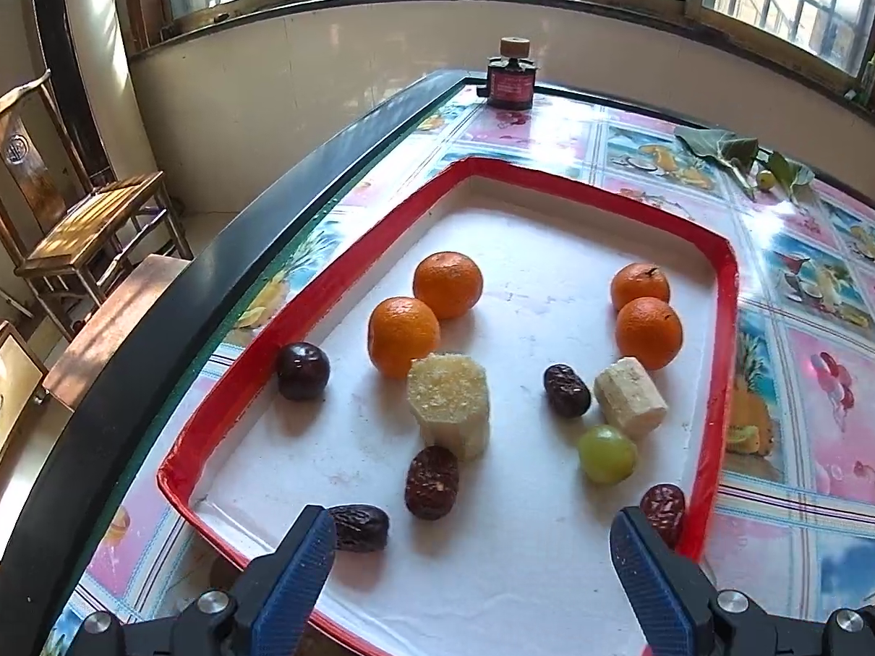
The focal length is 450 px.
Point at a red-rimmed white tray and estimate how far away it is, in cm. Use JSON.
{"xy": [720, 367], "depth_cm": 19.2}
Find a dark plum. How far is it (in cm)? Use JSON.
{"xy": [302, 370], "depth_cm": 18.0}
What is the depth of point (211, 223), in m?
1.509
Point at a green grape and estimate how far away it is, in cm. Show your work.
Pixel: (607, 455)
Edge pixels: (601, 424), (614, 485)
Size in pixels = sqrt((614 - 601)^2 + (485 - 424)^2) = 62 px
Actual size: about 2.4 cm
Depth = focal length * actual size / size in pixels = 450 * 2.4 / 62 = 17.4 cm
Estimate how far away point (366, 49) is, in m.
0.971
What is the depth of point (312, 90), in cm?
109.2
